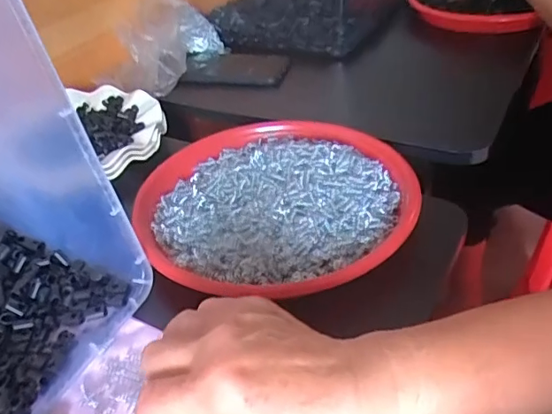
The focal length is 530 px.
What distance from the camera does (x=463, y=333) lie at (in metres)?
0.293

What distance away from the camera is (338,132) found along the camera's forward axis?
20.89 inches

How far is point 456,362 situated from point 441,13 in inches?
23.45

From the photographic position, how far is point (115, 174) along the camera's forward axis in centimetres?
51.4

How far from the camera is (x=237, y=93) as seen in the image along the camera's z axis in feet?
2.404

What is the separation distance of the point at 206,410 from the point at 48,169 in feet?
0.721

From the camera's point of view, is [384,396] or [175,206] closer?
[384,396]

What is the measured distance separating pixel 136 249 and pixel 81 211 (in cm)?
4.8

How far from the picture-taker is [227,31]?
2.616 ft

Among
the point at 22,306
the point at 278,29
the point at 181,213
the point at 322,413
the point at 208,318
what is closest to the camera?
the point at 322,413

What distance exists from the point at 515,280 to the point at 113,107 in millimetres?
1262

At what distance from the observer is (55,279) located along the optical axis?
1.326ft

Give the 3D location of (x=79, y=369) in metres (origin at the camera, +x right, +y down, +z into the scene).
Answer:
(-0.133, 0.110, 0.360)

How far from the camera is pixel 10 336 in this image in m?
0.372

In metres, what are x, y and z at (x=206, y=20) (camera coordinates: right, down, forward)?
(-0.100, -0.269, 0.769)

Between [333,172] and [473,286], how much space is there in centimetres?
80.7

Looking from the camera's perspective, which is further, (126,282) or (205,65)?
(205,65)

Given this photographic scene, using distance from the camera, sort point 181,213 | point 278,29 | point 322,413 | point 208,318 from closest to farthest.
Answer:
point 322,413 → point 208,318 → point 181,213 → point 278,29

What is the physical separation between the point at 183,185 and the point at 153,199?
0.036m

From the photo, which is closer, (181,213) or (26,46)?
(26,46)

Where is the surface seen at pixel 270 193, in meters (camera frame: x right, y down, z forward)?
(-0.005, -0.012, 0.461)

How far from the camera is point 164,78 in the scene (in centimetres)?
64.1

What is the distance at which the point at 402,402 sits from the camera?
26.0cm
